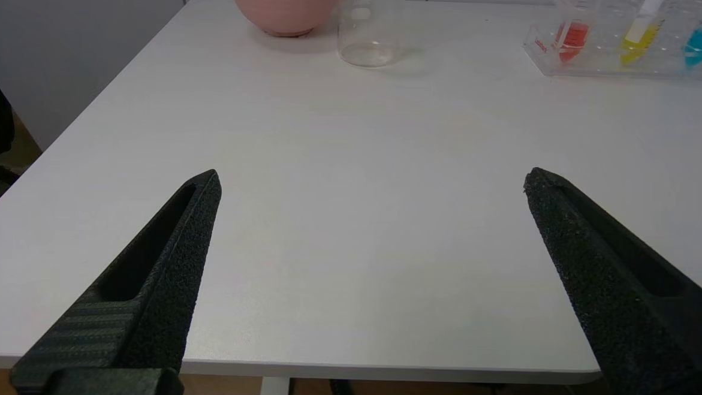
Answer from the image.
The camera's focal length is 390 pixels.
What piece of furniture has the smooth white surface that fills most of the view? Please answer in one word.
Table
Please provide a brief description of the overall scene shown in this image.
The image shows a white tabletop viewed between two dark, textured gripper fingers. Along the far side of the table are a pink rounded vessel, a clear transparent container, and a clear rack holding tubes with red, yellow and blue contents. The central area of the table is empty.
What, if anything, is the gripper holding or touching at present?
Nothing; the gripper is empty.
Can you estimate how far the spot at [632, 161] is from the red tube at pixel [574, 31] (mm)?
215 mm
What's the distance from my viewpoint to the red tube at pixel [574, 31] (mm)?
468 mm
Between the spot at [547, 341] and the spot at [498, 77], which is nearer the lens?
The spot at [547, 341]
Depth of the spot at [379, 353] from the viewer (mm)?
213 mm
